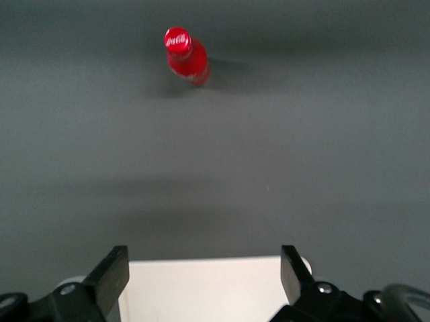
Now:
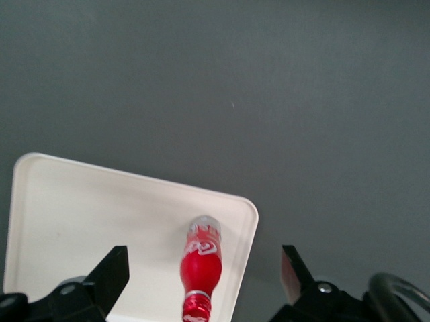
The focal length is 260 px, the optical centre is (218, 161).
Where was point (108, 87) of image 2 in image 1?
[165, 201]
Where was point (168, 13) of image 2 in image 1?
[197, 134]
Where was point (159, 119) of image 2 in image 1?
[210, 213]
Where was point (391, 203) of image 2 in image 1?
[418, 227]
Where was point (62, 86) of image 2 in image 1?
[131, 210]
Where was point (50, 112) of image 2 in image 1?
[127, 230]
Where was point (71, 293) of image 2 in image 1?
on the gripper
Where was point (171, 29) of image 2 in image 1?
[202, 145]
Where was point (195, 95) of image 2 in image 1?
[234, 188]
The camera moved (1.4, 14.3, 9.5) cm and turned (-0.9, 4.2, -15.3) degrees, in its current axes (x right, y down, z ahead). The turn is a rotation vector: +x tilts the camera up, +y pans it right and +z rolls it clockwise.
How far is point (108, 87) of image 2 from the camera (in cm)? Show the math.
Same point in image 1: (165, 201)
Lens distortion: small
Corrected for the turn = (165, 201) rotated by (0.9, -4.2, 15.3) degrees = (137, 179)
Disparity in y = 179 - 87 = 92 px
Pixels from centre = 179 - 161 = 18 px
Depth = (focal length * move down - pixels from centre * move ahead) / disparity = (260 * 14.3 - 18 * 9.5) / 92 = (3718 - 171) / 92 = 3547 / 92 = 38.6 cm
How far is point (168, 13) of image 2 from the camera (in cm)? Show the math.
Same point in image 1: (197, 134)
Lens distortion: small
Corrected for the turn = (197, 134) rotated by (0.9, -4.2, 15.3) degrees = (186, 123)
Disparity in y = 123 - 13 = 110 px
Pixels from centre = 123 - 161 = -38 px
Depth = (focal length * move down - pixels from centre * move ahead) / disparity = (260 * 14.3 - (-38) * 9.5) / 110 = (3718 - (-361)) / 110 = 4079 / 110 = 37.1 cm
